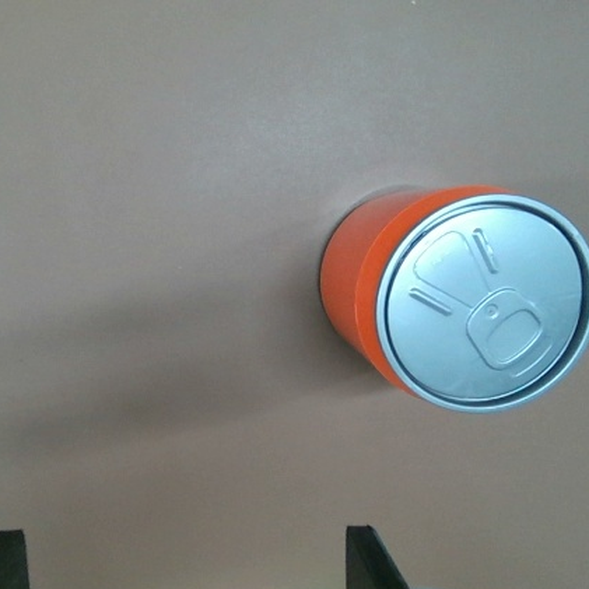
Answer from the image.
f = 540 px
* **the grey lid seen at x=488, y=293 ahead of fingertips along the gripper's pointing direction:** 0.24 m
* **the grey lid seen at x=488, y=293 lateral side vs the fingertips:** right
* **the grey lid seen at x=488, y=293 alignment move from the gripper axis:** right by 0.21 m and up by 0.07 m
